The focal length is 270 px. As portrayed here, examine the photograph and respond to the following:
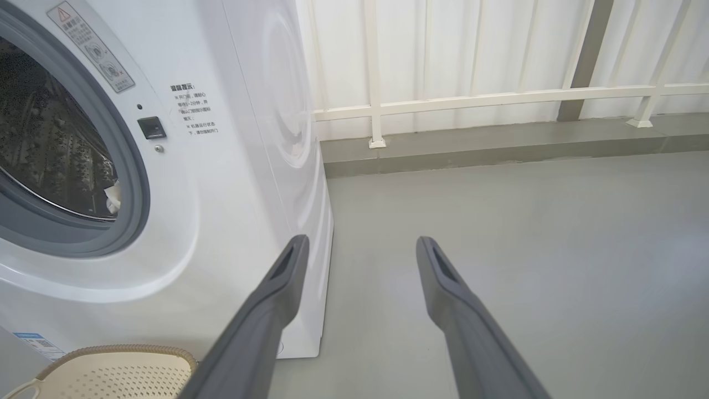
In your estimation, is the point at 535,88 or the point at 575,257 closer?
the point at 575,257

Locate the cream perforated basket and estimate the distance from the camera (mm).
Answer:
[111,372], 436 mm

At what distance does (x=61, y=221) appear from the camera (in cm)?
40.1

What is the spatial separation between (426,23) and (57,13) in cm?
95.4

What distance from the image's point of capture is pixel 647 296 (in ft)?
1.733

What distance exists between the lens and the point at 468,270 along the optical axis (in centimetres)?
64.9

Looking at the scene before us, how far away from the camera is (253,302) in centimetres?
7.0

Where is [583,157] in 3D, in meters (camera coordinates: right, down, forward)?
(0.888, -0.159, 1.027)

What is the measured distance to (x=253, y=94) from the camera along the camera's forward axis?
295mm

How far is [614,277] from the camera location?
57.7 cm

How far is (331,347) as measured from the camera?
518 mm

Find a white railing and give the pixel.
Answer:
(471, 100)

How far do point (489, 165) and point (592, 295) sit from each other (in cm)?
59.5

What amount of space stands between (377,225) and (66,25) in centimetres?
71.9

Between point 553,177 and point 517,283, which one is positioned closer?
point 517,283

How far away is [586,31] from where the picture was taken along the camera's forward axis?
0.907m

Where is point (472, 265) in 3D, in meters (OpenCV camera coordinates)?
(0.289, 0.164, 0.659)

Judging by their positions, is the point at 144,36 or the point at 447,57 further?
the point at 447,57

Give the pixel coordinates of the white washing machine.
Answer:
(244, 183)

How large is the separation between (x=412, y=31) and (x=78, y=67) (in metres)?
0.944
